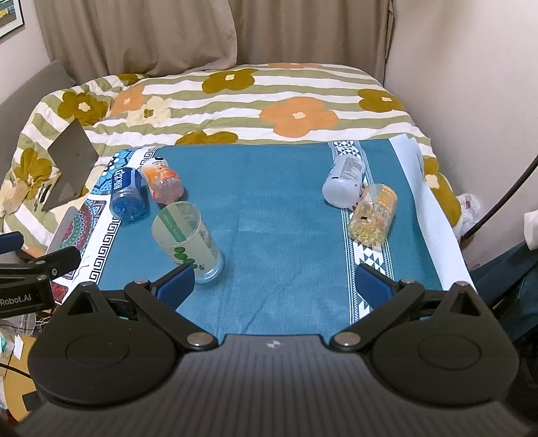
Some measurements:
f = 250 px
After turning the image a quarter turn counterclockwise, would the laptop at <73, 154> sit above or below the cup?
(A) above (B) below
(B) below

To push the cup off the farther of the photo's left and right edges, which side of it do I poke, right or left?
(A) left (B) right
(A) left

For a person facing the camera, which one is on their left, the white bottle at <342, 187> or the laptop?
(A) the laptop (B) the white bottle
(B) the white bottle

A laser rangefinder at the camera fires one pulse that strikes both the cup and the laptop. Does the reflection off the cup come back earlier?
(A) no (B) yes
(B) yes

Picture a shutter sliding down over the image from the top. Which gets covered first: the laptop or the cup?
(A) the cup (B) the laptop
(B) the laptop

